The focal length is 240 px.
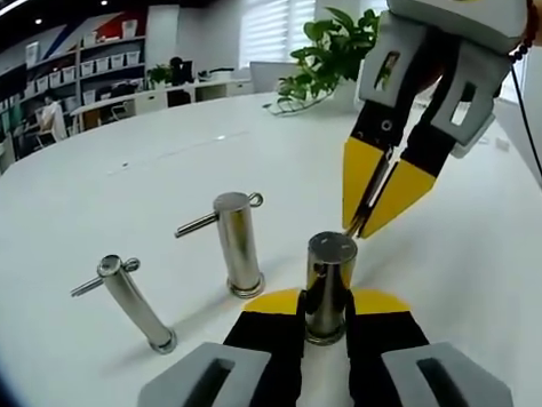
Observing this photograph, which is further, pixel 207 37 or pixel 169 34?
pixel 207 37

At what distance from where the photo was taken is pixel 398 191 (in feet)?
0.338

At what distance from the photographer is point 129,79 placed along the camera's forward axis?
3980 millimetres

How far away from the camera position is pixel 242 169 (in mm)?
321

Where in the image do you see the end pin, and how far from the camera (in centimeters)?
[136, 302], 9.3 centimeters

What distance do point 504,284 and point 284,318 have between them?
0.181 meters

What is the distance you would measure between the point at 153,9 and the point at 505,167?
20.247 ft

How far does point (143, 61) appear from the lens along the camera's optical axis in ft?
13.210

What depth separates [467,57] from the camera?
75 millimetres

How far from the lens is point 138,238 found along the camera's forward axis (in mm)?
200

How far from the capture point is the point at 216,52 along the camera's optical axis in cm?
452.2

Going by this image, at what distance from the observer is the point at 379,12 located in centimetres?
178.8

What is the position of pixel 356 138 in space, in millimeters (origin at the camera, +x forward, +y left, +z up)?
(112, -42, 32)

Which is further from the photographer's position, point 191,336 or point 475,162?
point 475,162

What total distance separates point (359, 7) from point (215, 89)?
7.533 feet

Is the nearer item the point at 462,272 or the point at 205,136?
the point at 462,272

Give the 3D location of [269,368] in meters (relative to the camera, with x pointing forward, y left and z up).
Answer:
(0.056, 0.003, -0.046)

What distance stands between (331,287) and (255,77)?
1725mm
